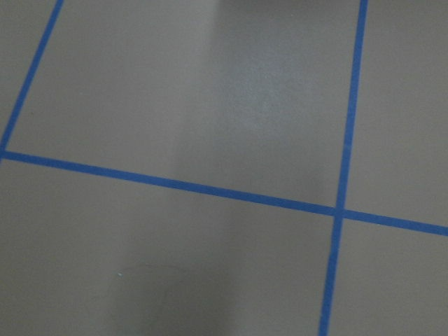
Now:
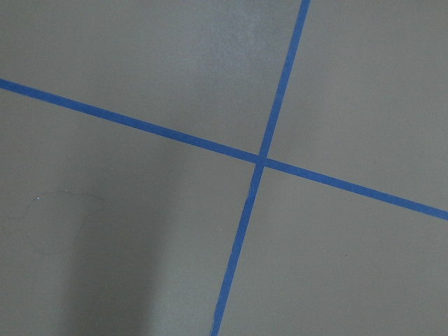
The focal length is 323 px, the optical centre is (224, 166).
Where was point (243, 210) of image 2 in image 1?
[328, 268]
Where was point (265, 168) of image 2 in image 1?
[344, 219]
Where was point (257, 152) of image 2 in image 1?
[333, 205]
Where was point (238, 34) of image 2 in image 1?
[296, 92]
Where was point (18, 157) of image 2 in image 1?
[99, 234]
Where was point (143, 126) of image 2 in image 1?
[216, 190]
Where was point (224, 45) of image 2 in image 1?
[284, 104]
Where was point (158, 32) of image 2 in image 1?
[221, 100]
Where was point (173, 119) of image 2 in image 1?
[244, 180]
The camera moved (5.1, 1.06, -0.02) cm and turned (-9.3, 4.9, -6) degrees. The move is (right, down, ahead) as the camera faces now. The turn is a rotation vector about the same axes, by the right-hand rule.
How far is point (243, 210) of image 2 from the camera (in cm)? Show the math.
In image 1: (328, 268)
Lens distortion: small
Without the rotation = (328, 268) rotated by (9.3, -4.9, 6) degrees = (287, 219)
Shift in x = 287 - 243 = 44 px
Pixels from centre = 287 - 224 = 63 px
Depth = (focal length * move right - pixels from centre * move ahead) / shift = (323 * 5.1 - 63 * (-0.02)) / 44 = (1647.3 - (-1.26)) / 44 = 1648.56 / 44 = 37.5 cm
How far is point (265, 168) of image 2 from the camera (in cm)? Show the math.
In image 1: (344, 219)
Lens distortion: small
Without the rotation = (344, 219) rotated by (9.3, -4.9, 6) degrees = (309, 176)
Shift in x = 309 - 265 = 44 px
Pixels from centre = 309 - 224 = 85 px
Depth = (focal length * move right - pixels from centre * move ahead) / shift = (323 * 5.1 - 85 * (-0.02)) / 44 = (1647.3 - (-1.7)) / 44 = 1649 / 44 = 37.5 cm
